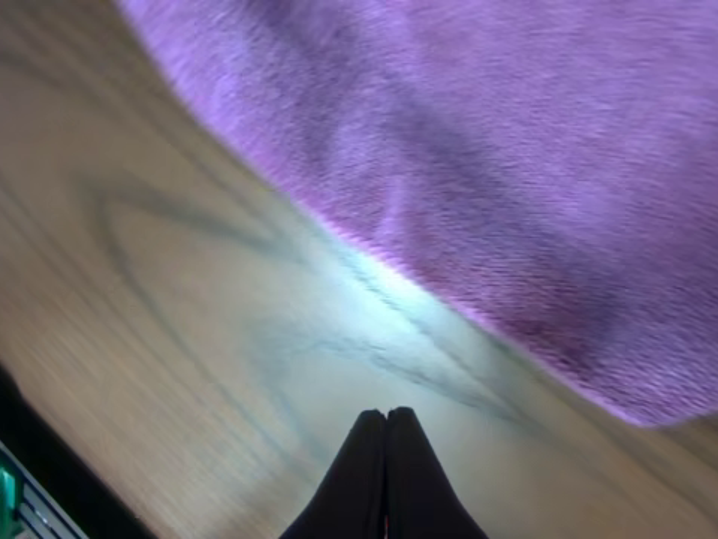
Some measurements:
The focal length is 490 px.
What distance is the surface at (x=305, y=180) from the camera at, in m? 0.138 m
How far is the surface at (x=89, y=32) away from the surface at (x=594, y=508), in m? 0.218 m
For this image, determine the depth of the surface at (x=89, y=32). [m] 0.170 m
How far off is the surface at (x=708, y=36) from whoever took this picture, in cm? 8.4 cm
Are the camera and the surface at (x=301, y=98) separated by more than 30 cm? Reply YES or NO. NO
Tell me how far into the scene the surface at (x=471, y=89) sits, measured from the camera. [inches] 4.2 in
